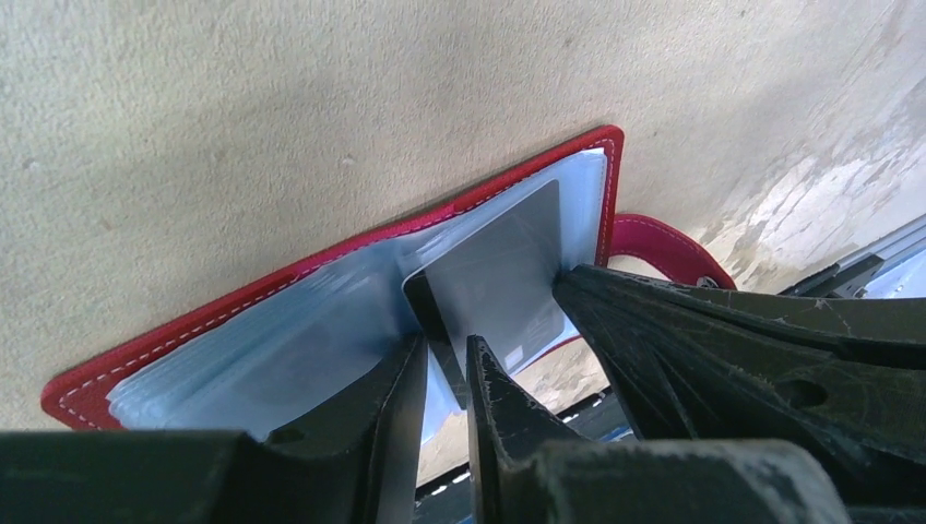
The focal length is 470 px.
Question: Sweeping sideways from the photo's centre, which direction gets you to the small red card holder seen at x=634, y=235 before you hit the edge, right or left?
Answer: right

Question: If you cut the photo in half but wanted to keep the part of the small red card holder seen at x=634, y=235, which half would you throw away, left or right?
Answer: left

